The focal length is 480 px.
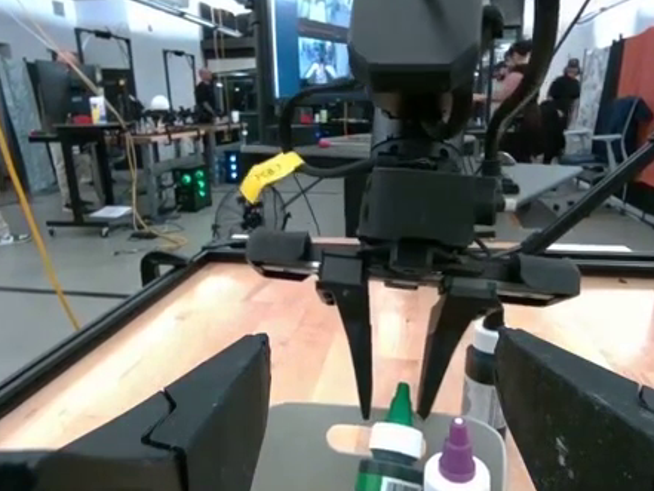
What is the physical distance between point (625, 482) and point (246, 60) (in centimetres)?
549.7

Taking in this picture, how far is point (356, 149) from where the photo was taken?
1.303 meters

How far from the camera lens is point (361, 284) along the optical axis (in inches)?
10.08

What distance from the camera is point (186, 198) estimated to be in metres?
4.541

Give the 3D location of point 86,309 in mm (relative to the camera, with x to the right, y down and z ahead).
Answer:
(-1319, 351, 2638)

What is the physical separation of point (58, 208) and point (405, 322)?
4704 mm

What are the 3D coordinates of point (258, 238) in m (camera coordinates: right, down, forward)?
(-0.038, -0.004, 0.269)

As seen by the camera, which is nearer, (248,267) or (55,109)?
(248,267)

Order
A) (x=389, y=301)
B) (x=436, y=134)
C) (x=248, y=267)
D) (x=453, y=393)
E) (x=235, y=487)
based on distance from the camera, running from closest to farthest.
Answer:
(x=235, y=487)
(x=436, y=134)
(x=453, y=393)
(x=389, y=301)
(x=248, y=267)

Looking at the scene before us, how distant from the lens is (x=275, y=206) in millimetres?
3399

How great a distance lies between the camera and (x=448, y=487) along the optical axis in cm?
19.8

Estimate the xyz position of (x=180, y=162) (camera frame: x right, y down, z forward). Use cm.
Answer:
(-135.4, -76.4, 447.0)

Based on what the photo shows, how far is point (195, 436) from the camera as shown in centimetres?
6.3

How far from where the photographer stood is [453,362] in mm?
474

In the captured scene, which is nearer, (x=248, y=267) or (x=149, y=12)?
(x=248, y=267)

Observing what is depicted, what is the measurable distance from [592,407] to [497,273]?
19.3 centimetres

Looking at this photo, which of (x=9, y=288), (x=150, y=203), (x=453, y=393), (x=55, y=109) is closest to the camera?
(x=453, y=393)

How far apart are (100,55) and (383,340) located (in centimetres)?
480.2

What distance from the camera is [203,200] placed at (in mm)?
4589

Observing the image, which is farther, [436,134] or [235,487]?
[436,134]

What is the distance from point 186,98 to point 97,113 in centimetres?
153.5

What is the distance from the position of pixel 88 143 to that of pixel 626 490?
13.533 feet

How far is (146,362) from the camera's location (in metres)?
0.486
